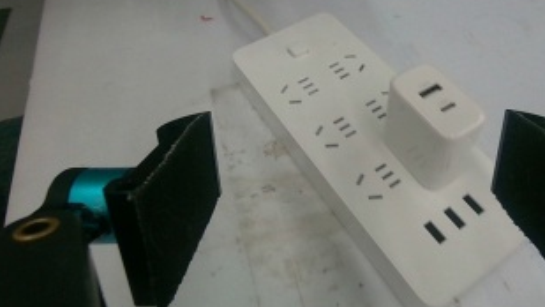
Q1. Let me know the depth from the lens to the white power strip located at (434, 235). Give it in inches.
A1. about 7.8 in

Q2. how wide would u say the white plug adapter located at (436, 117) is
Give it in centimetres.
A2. about 5.2 cm

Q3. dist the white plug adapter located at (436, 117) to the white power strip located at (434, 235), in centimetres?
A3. about 6.2 cm

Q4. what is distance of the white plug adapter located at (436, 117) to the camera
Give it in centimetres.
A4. about 17.9 cm

